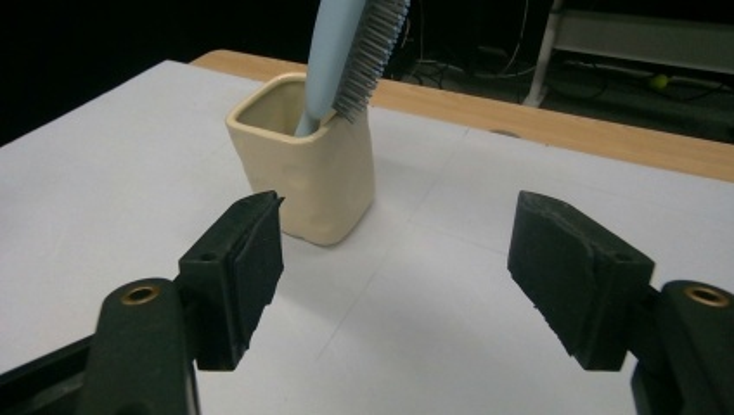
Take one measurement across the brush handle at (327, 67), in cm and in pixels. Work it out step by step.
Physical size ~ 2.1 cm
Edge pixels: (309, 61), (342, 72)
Size in the image = sqrt((342 - 309)**2 + (72 - 61)**2) = 35 px
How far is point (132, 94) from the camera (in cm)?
54.3
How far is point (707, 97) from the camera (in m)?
1.571
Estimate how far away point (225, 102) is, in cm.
49.9
